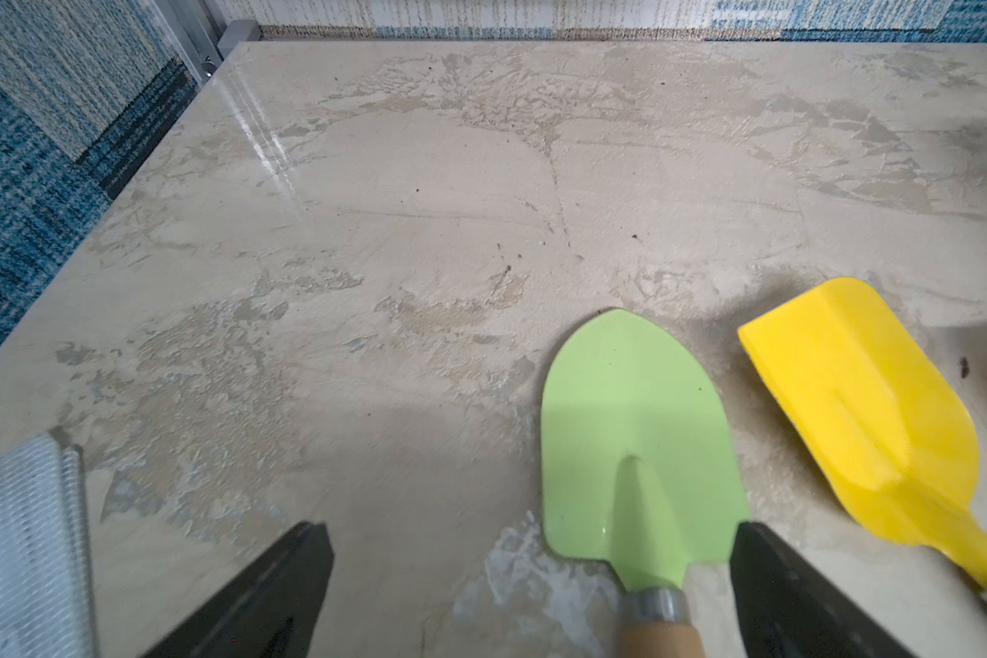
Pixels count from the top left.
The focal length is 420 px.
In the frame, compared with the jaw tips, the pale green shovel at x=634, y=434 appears higher.
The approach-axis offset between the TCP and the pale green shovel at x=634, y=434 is 0.058 metres.
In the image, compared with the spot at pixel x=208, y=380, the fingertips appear lower.
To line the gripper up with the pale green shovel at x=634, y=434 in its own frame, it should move 0.038 metres to the right and 0.024 metres down.
